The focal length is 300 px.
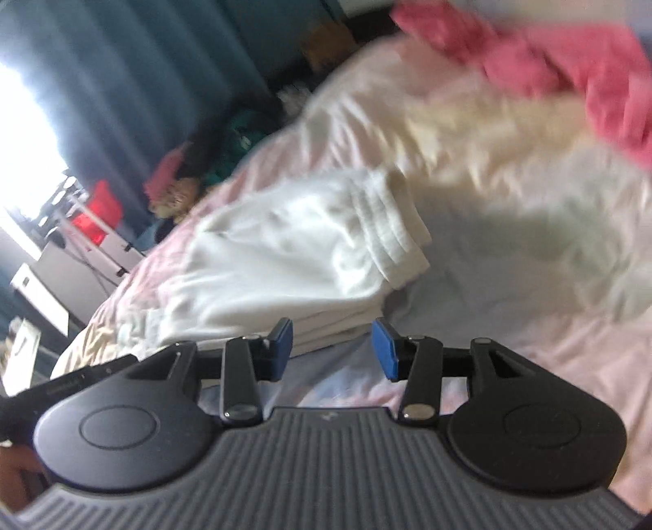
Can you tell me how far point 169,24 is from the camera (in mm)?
1027

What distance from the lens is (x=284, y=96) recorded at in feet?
4.265

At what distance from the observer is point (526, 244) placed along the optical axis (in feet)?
0.897

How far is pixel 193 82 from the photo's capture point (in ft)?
4.128

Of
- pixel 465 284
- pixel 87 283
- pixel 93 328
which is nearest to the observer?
pixel 465 284

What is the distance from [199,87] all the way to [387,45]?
3.736ft

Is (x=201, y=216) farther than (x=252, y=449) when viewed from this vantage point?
Yes

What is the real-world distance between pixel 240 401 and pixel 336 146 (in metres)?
0.507

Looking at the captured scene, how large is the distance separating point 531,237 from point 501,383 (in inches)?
10.97

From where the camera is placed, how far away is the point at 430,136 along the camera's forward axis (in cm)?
43.7

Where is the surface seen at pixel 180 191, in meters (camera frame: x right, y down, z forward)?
(-0.642, -0.261, 1.150)

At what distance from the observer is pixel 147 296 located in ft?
1.713

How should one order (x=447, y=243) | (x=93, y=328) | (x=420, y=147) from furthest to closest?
(x=93, y=328)
(x=420, y=147)
(x=447, y=243)

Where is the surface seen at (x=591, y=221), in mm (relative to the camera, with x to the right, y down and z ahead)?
(282, -35, 237)

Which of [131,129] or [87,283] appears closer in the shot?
[131,129]

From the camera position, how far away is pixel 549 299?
229 mm

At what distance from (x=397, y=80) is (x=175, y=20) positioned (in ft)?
4.358

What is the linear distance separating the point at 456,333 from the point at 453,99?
42.2 cm

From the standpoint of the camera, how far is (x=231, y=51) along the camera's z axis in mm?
1266

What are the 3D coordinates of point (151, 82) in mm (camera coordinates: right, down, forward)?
(-906, -861, 1141)

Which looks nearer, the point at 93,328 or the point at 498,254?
the point at 498,254

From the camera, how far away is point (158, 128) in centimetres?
127.6

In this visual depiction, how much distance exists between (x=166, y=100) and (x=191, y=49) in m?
0.299
